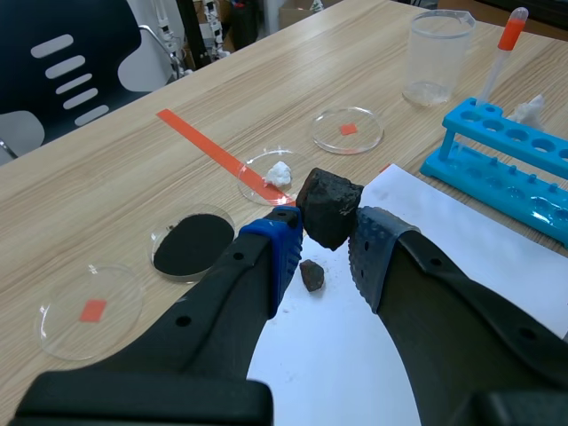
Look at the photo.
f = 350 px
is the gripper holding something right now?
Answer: Yes, a dark rock-like chunk.
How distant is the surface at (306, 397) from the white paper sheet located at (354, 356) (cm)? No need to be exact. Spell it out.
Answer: Five centimetres
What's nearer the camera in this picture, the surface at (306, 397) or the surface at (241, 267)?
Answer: The surface at (241, 267)
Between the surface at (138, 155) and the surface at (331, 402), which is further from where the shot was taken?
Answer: The surface at (138, 155)
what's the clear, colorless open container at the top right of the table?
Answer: It's a clear plastic cup or beaker.
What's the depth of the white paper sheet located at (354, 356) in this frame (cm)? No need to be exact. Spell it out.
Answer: Twenty-six centimetres
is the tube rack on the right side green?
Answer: No, the tube rack is blue.
